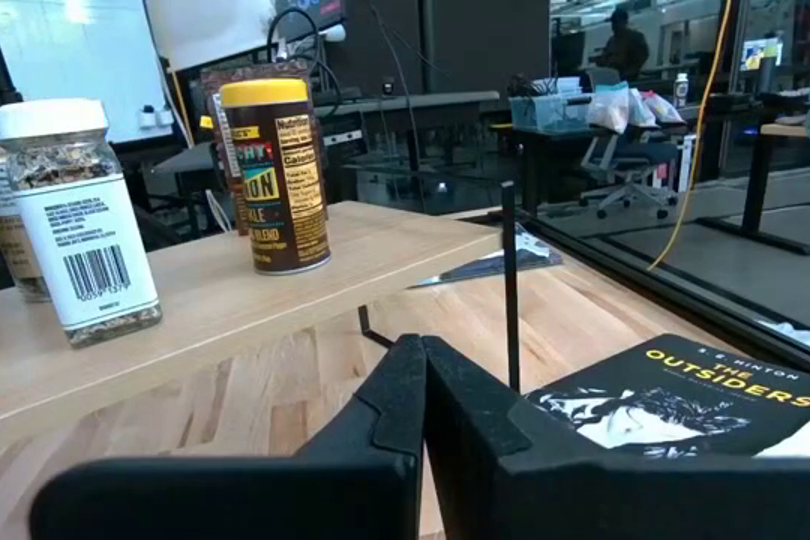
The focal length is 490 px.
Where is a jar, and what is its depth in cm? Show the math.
Pixel: (69, 186)
Endpoints: (40, 101), (115, 337)
Size in the image = √((115 - 40)² + (337 - 101)²) = 248 px
True size ≈ 11.1 cm
Depth = focal length · true size / size in the image = 490 · 11.1 / 248 = 21.9 cm
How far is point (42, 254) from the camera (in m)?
0.217
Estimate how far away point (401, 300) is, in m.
0.594
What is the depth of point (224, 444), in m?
0.377
